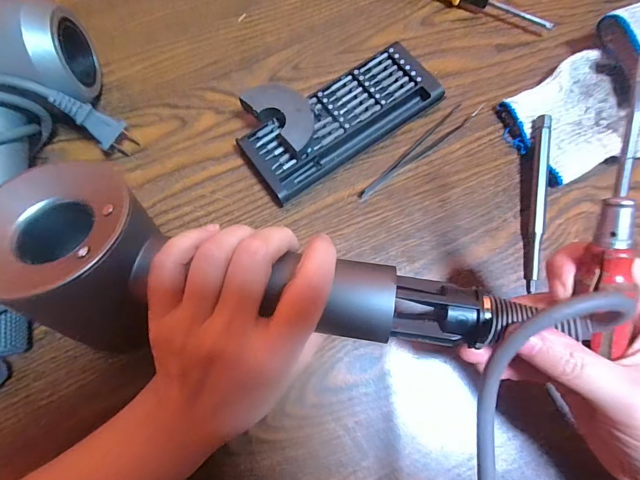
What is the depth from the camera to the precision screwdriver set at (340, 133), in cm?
28.5
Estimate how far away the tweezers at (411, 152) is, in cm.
28.7
